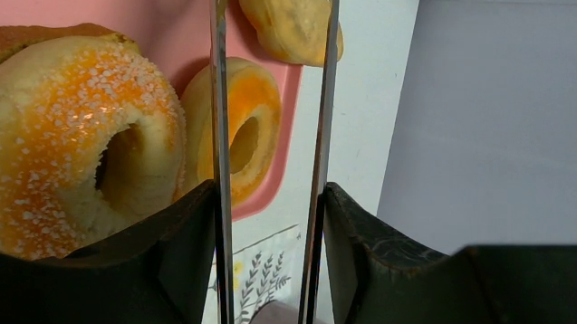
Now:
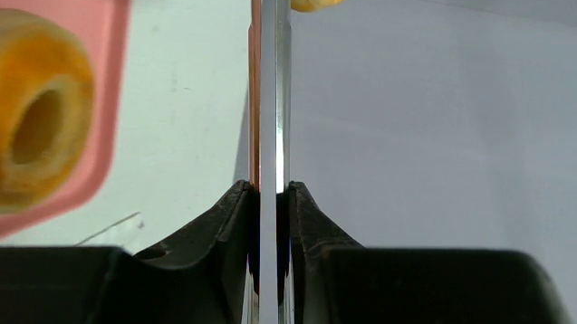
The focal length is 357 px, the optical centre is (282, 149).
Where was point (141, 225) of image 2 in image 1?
[299, 236]
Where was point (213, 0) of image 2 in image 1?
[370, 32]
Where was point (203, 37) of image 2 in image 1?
[360, 67]
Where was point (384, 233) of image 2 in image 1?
hidden
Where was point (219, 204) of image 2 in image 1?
on the gripper
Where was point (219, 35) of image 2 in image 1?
[374, 64]
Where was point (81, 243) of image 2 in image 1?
[254, 244]
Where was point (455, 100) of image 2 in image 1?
out of view
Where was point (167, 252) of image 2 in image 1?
on the gripper
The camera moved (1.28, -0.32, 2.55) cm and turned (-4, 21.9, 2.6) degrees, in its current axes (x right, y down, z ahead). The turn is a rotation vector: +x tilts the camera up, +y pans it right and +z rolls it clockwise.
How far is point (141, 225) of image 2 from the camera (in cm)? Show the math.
In image 1: (299, 236)
Lens distortion: small
With the camera's turn undone = (299, 236) rotated by (4, -21.9, -2.6) degrees = (162, 216)
Disparity in x = 162 - 141 = 21 px
Pixels from centre = 162 - 282 = -120 px
Depth = (focal length * move right - pixels from centre * move ahead) / disparity = (357 * 1.28 - (-120) * 2.55) / 21 = (456.96 - (-306)) / 21 = 762.96 / 21 = 36.3 cm
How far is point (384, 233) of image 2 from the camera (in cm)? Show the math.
In image 1: hidden, so can't triangulate
Depth ≈ 71.4 cm
